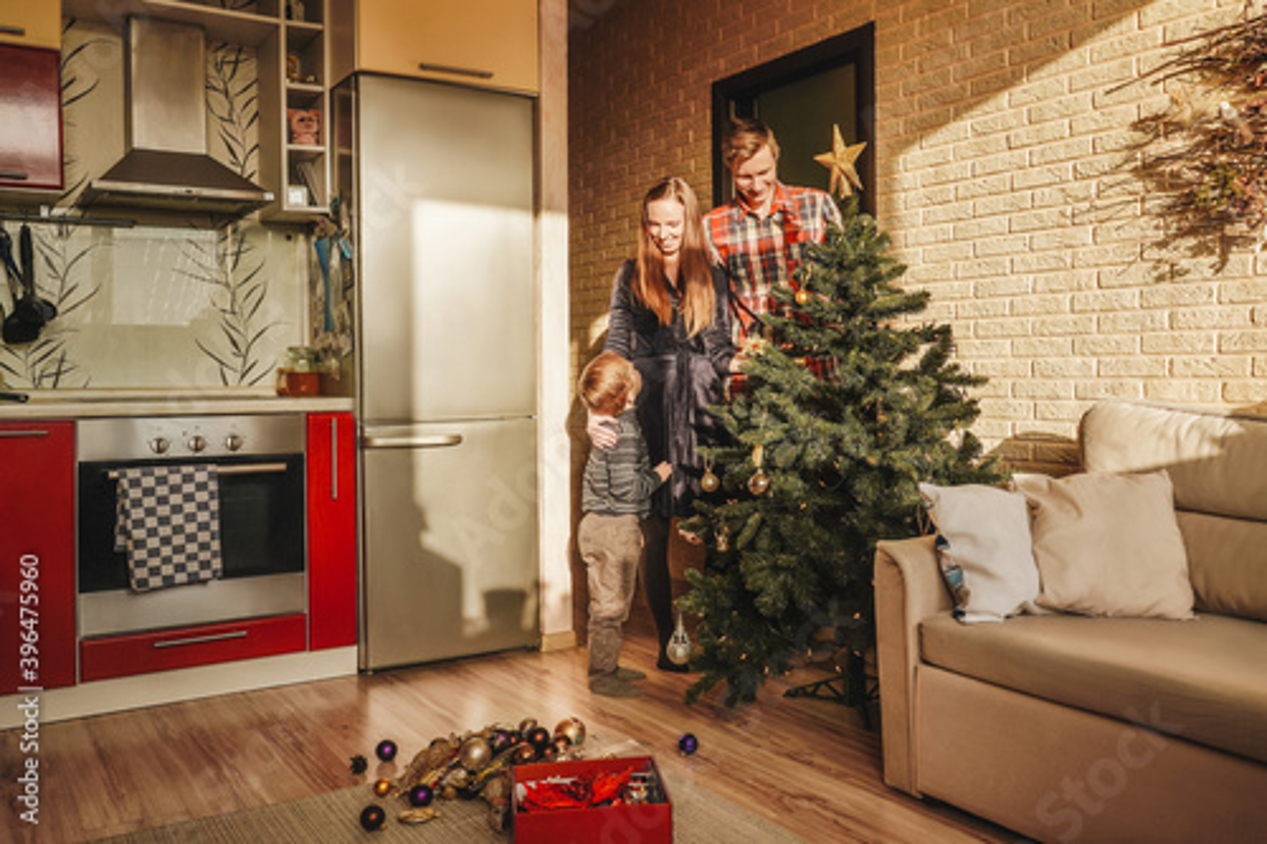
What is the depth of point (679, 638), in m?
3.088
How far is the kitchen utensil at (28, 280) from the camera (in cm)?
348.2
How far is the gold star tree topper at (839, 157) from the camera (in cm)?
381.0
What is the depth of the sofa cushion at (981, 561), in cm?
234.0
